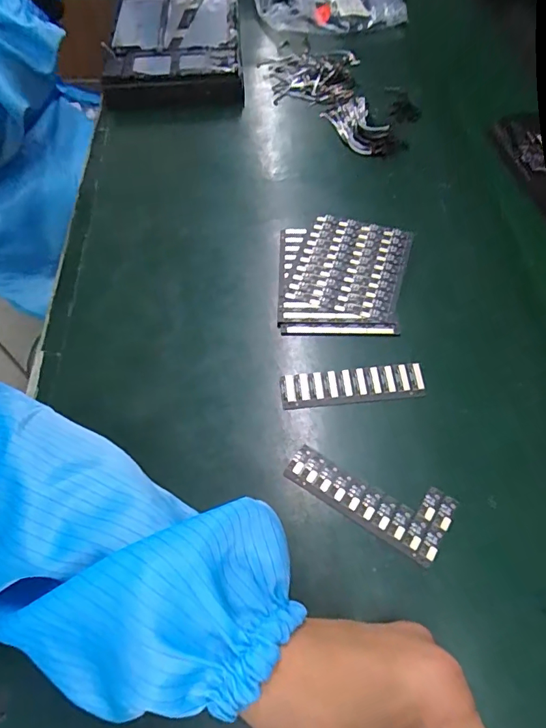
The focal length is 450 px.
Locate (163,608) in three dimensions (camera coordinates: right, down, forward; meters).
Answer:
(-0.043, 0.095, 0.174)

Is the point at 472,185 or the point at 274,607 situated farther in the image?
the point at 472,185

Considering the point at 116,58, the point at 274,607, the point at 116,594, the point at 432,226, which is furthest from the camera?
the point at 116,58

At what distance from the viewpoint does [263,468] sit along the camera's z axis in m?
0.289

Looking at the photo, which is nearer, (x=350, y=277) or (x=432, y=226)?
(x=350, y=277)

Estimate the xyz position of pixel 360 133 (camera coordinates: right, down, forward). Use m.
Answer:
(0.092, -0.242, 0.472)

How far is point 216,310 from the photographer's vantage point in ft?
1.194

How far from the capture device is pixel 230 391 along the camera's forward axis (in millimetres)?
321

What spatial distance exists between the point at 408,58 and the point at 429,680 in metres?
0.678

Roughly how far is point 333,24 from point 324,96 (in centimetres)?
17.8

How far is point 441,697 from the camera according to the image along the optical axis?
0.562 ft

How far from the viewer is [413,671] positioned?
0.176 meters

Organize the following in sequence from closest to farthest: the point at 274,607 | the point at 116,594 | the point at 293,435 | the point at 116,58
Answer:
the point at 116,594 → the point at 274,607 → the point at 293,435 → the point at 116,58

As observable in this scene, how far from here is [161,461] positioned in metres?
0.293

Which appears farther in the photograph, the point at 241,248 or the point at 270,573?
the point at 241,248

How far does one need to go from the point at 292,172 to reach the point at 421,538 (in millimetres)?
367

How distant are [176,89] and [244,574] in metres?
0.529

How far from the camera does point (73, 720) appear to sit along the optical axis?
0.226 metres

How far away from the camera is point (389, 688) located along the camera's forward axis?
17.2 centimetres

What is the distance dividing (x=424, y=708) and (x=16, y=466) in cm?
20.4

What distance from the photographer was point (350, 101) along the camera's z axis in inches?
19.89

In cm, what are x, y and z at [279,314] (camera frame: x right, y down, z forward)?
(0.5, -3.8, 34.9)

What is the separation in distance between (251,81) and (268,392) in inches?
17.72
